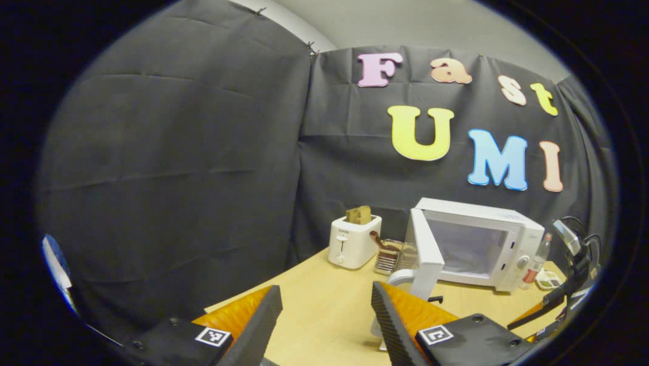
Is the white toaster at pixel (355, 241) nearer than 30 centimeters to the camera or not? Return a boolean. false
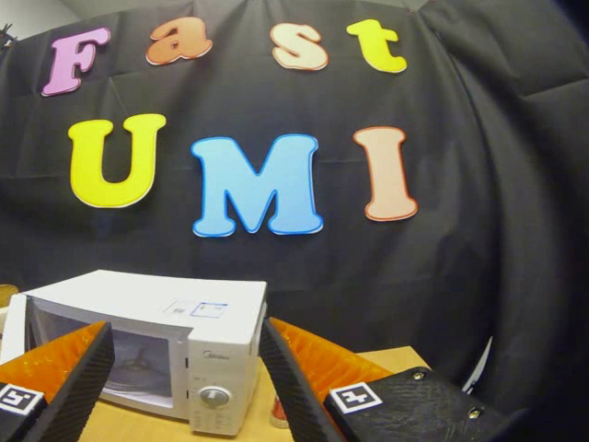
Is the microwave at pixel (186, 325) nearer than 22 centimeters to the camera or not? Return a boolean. false
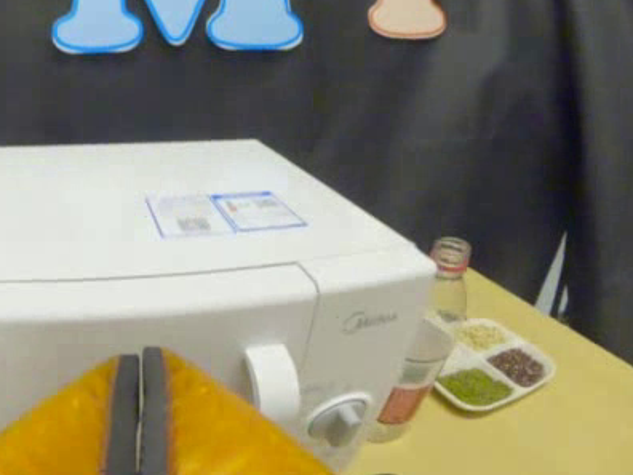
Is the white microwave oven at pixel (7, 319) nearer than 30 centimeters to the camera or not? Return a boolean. true
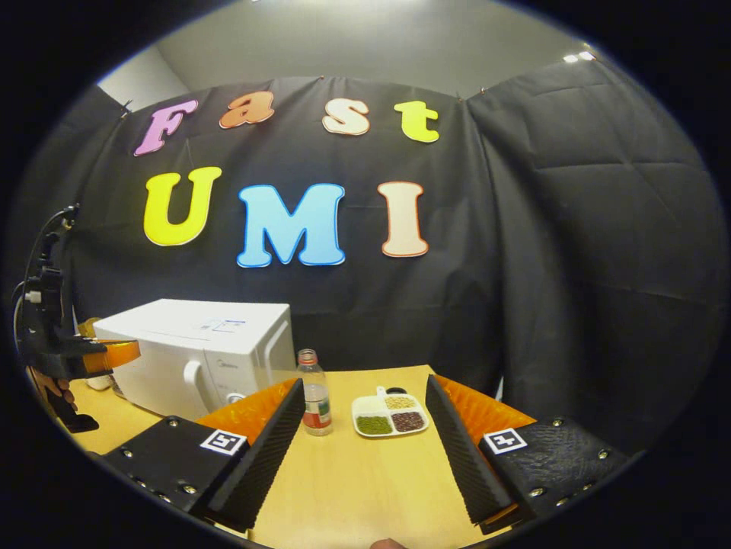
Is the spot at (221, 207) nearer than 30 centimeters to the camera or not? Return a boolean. false
